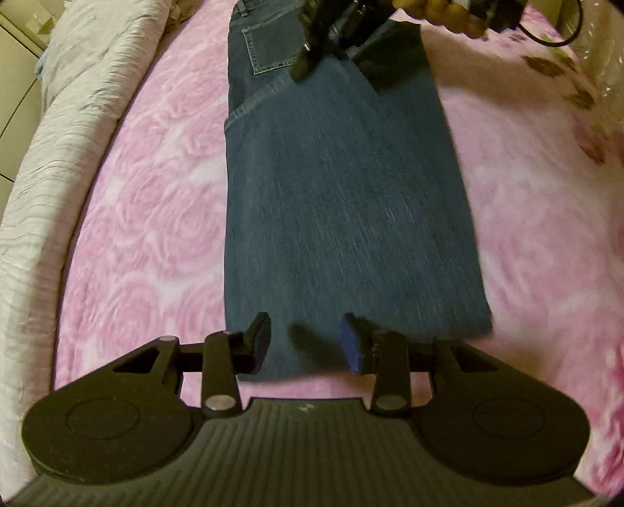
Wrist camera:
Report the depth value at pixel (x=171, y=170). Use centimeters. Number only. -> 35.9
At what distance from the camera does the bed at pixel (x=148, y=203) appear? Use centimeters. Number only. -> 35.6
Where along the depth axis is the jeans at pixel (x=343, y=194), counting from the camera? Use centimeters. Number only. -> 23.2
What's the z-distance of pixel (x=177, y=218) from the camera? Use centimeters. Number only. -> 32.3
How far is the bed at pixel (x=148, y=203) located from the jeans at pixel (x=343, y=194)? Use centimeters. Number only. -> 27.6
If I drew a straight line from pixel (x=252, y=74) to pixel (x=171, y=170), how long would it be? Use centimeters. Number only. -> 17.8
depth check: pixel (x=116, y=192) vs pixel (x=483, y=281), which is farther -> pixel (x=116, y=192)
